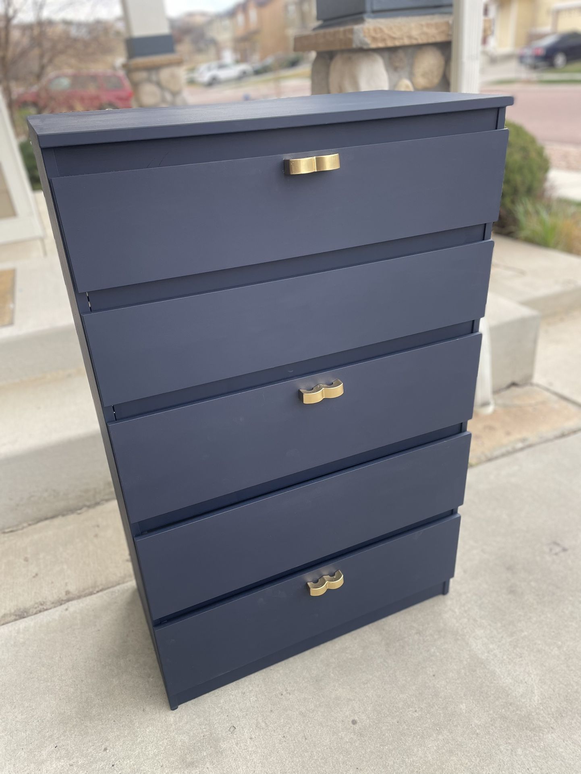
Q: Say the depth of the drawer front at (x=271, y=207). Answer in meters. Roughly is fine. Return JSON.
A: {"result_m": 1.2}
Q: How big is the drawer front at (x=271, y=207) along its longest side? Answer in meters. Roughly is fine. Return JSON.
A: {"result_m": 0.6}
Q: If I drew a straight line from the drawer front at (x=271, y=207) to the second drawer at (x=282, y=321), how long would it be? Answer in meters. Roughly is fine. Return JSON.
A: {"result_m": 0.2}
